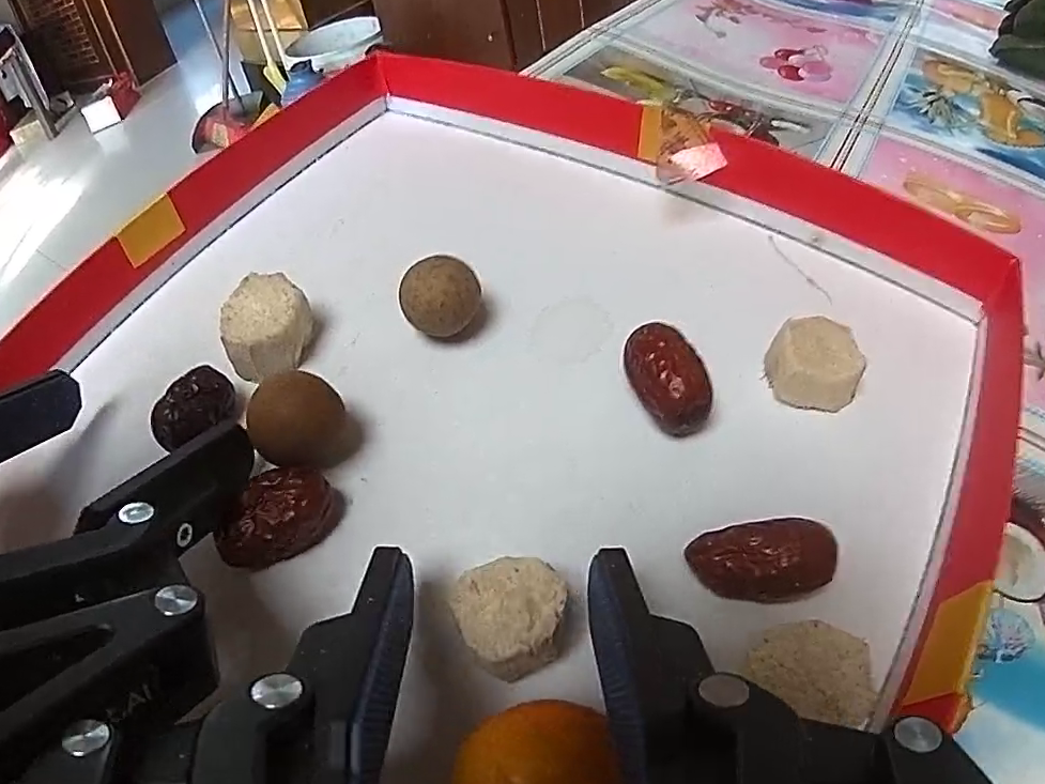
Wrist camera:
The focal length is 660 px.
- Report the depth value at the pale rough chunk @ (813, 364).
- approximately 15.0 centimeters
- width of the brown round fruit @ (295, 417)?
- approximately 2.4 centimeters
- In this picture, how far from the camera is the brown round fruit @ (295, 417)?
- approximately 14.5 centimeters
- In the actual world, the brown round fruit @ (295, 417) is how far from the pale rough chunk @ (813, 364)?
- approximately 12.4 centimeters
